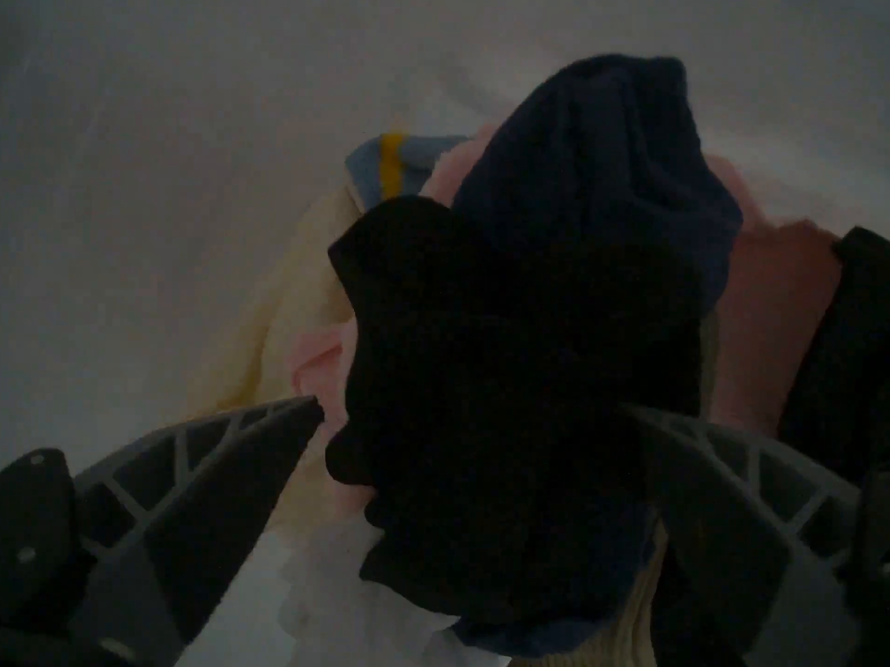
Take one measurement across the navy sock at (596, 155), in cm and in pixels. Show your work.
Physical size ≈ 7.2 cm
Edges: (502, 124), (734, 202)
Size in the image = √((734 − 502)² + (202 − 124)²) = 245 px
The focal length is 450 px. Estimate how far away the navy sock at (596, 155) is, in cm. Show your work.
Distance = focal length × physical size / size in the image = 450 × 7.2 / 245 = 13.2 cm
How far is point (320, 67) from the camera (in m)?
0.407
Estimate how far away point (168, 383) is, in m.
0.374
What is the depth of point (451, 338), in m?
0.100
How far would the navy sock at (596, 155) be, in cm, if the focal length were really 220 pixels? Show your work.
Distance = focal length × physical size / size in the image = 220 × 7.2 / 245 = 6.5 cm
